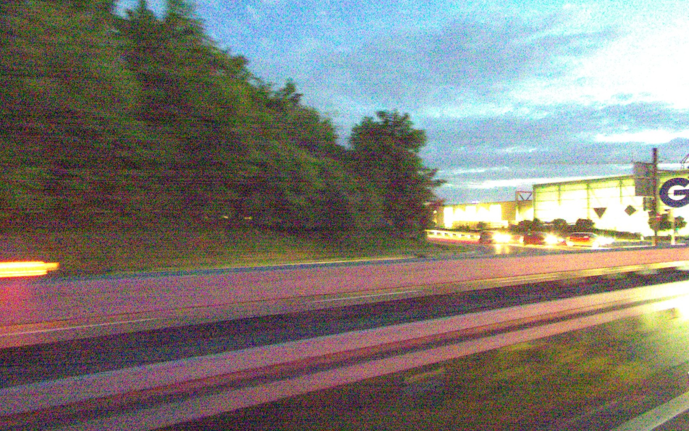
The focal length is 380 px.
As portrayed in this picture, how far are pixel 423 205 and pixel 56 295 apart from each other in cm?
2802

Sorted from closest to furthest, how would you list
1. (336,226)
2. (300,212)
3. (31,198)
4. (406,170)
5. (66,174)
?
1. (31,198)
2. (66,174)
3. (300,212)
4. (336,226)
5. (406,170)

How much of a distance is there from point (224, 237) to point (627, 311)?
17.6 metres

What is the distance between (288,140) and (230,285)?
15.7m

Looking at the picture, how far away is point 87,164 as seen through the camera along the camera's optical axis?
16286mm

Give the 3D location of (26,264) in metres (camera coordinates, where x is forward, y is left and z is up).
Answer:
(6.96, 5.86, -0.86)

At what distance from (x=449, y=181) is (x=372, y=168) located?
9.40 metres

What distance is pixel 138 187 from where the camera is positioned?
1735 centimetres

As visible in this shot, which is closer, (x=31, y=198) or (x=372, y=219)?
(x=31, y=198)

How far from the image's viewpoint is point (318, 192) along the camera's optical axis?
914 inches

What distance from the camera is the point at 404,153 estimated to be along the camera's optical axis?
28.6m

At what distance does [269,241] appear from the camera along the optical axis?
2037 cm

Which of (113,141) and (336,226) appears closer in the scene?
(113,141)

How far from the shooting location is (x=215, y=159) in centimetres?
1902

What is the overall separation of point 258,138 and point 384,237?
11.3 m

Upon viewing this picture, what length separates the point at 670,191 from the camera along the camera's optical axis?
68.4m

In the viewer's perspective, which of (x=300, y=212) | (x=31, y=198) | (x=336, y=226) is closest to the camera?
(x=31, y=198)

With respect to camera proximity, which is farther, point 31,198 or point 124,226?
point 124,226

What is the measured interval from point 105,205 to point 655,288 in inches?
736

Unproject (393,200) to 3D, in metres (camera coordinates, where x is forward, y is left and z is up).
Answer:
(28.96, -3.68, 1.06)

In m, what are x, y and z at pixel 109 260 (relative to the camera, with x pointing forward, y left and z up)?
(15.39, 9.54, -1.76)

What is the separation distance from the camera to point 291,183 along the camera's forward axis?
68.9ft

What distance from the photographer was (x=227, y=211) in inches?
765
